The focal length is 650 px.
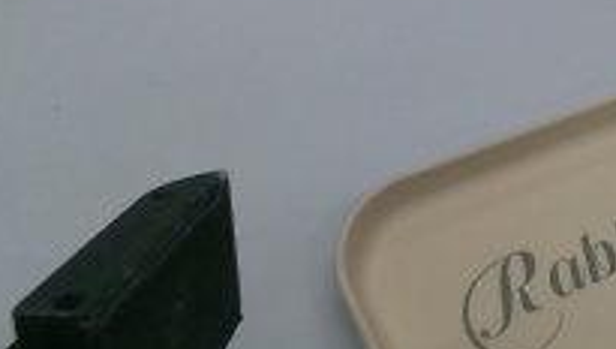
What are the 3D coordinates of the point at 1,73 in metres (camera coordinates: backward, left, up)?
(-0.300, 0.126, 0.043)

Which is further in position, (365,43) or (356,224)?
(365,43)

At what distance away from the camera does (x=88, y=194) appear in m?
0.245

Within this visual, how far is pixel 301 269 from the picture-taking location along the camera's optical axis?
0.685 feet

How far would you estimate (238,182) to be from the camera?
238mm

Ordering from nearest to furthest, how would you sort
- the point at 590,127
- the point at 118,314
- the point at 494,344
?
the point at 118,314 → the point at 494,344 → the point at 590,127

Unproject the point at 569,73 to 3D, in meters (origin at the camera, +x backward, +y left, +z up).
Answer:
(-0.252, -0.106, 0.041)

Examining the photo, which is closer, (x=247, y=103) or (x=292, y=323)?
(x=292, y=323)

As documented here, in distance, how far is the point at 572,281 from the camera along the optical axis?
18.8 centimetres

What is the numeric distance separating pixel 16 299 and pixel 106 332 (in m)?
0.163

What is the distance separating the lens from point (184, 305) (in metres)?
0.088

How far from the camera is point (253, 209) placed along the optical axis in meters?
0.229

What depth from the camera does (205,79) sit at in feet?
0.920

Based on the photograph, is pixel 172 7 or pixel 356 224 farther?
pixel 172 7

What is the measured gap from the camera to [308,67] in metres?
0.277

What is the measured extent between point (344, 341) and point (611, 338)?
7.7 cm

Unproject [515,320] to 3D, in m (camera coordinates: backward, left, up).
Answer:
(-0.183, -0.060, -0.043)

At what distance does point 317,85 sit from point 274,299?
9.9cm

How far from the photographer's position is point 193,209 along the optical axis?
0.094m

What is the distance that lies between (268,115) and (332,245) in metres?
0.069

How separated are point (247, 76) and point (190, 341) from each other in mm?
198

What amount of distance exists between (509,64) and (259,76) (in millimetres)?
103

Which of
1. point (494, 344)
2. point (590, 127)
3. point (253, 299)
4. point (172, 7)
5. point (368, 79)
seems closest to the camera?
point (494, 344)
